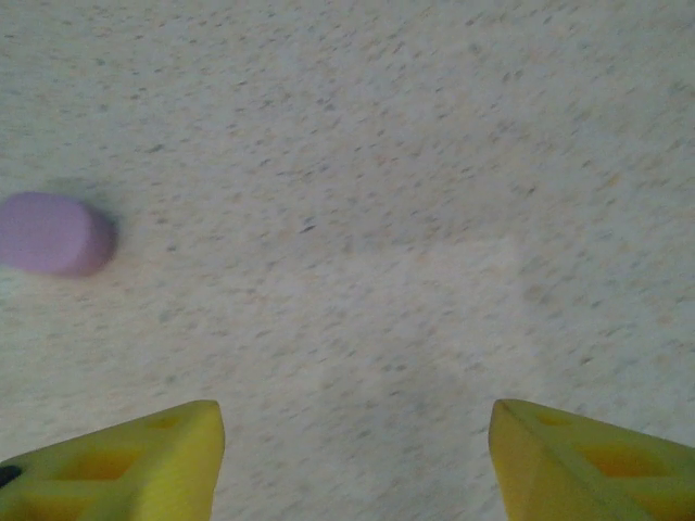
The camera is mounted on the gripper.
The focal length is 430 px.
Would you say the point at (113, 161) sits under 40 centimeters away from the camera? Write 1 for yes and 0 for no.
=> 1
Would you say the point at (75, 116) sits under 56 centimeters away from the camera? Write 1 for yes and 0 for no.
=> 1
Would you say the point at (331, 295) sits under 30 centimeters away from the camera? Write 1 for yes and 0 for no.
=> 1
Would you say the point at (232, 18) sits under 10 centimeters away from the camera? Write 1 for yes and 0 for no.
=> 0
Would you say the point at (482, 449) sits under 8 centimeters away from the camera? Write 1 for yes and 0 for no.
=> 0
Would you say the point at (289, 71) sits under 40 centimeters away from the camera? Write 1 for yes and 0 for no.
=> 1
